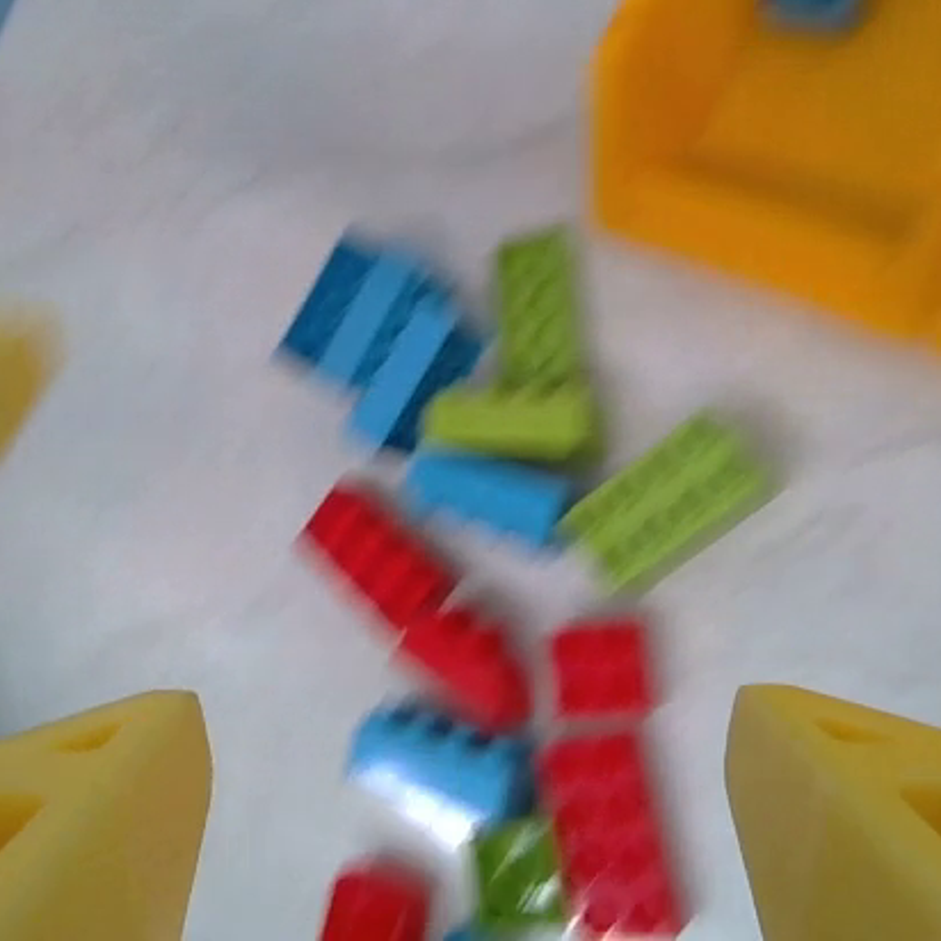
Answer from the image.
Discarding the one that sits lower in the picture, which of the light blue brick at <519, 501> or the red studded plastic brick at <594, 779> is kept?
the light blue brick

Would pulling the light blue brick at <519, 501> toward the lime green brick at <661, 508> mean dragging it to the right in the image?
yes

If the lime green brick at <661, 508> gets towed away from the middle of the image, which side goes last, right or left?
left

